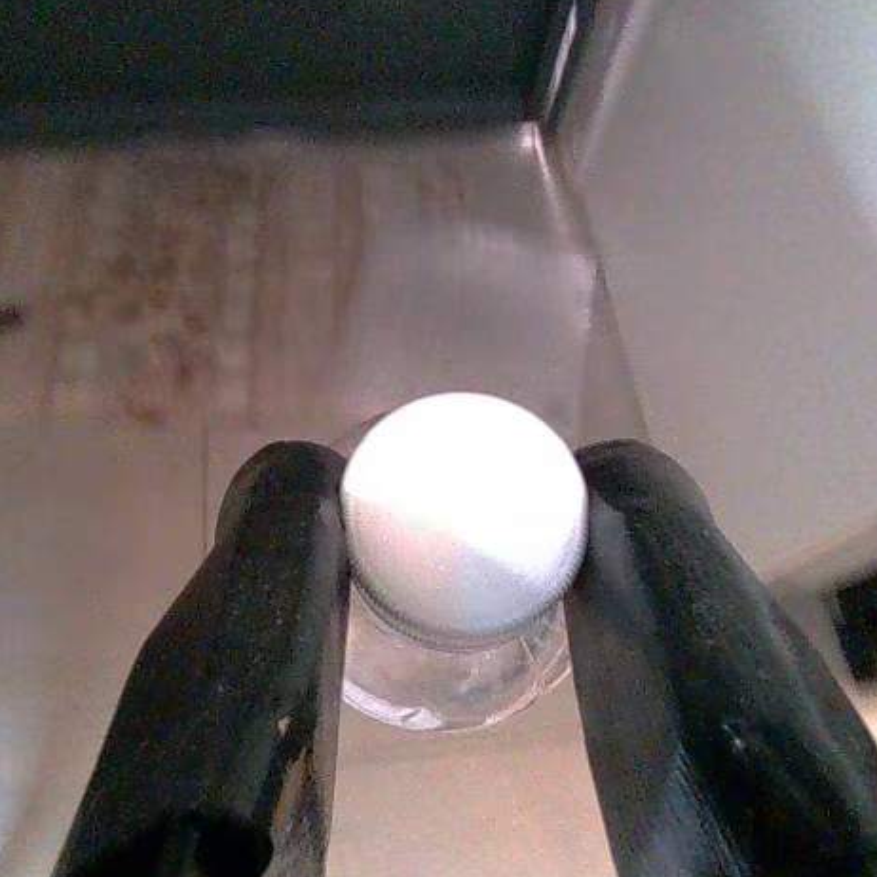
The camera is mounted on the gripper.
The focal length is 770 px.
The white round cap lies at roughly 8 centimeters from the camera.
